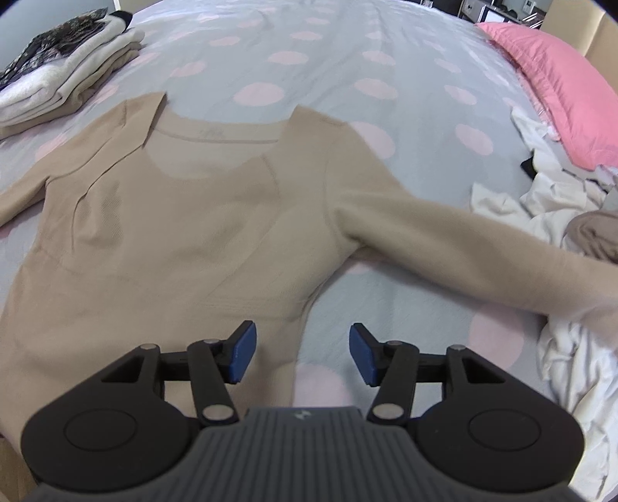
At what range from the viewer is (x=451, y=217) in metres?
0.21

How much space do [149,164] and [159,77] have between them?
0.25 metres

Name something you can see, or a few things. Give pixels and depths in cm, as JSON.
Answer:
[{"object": "pale grey bedsheet", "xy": [386, 49], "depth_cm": 48.0}]

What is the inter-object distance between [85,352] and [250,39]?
0.60m

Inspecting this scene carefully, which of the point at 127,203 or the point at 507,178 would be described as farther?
the point at 507,178

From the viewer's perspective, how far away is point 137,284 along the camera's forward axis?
213 millimetres

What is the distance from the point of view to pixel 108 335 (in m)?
0.19

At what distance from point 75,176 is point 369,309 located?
347 mm

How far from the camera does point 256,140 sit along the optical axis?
11.86 inches

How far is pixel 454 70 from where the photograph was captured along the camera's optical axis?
477 mm

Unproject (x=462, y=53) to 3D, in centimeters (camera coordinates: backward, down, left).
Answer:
(-55.9, -56.9, -43.2)

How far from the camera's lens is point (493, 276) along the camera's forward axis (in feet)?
0.66

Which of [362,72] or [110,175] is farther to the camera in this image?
[362,72]

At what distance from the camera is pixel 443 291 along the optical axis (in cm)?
23.5

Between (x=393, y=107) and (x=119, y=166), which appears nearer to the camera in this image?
(x=119, y=166)

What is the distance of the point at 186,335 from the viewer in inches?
7.46

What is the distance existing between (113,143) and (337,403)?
1.227 feet

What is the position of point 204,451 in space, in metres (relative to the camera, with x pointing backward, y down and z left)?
(-0.041, 0.035, 0.018)
